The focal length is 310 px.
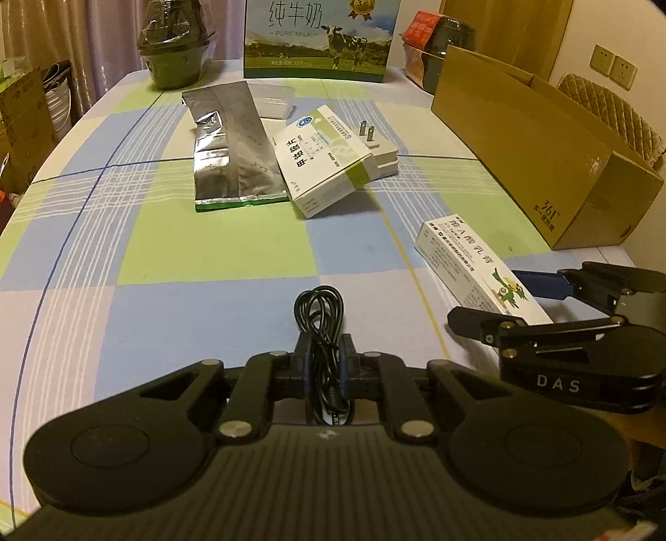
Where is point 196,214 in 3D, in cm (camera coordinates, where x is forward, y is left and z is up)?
(24.0, 10.9, 4.2)

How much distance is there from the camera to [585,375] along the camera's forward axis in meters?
0.087

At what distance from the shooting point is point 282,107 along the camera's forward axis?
0.392 m

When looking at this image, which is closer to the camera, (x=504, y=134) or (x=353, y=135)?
(x=353, y=135)

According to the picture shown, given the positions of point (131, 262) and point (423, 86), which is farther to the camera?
point (423, 86)

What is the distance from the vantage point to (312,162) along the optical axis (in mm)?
245

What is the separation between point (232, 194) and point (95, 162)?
0.684ft

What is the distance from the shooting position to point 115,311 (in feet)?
0.561

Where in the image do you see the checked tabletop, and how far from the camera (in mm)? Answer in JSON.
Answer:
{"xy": [166, 249], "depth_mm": 211}

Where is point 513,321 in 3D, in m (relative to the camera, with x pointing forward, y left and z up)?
(0.142, -0.099, -0.030)

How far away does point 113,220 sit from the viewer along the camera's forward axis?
22.5 cm

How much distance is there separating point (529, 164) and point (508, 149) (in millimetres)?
40

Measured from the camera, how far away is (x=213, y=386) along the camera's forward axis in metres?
0.081

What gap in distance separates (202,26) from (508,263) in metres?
0.554

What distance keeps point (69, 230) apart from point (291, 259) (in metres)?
0.213

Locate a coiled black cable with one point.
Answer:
(320, 317)

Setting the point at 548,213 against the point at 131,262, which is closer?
the point at 131,262

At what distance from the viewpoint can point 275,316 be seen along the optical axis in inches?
7.36

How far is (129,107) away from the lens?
1.245 ft
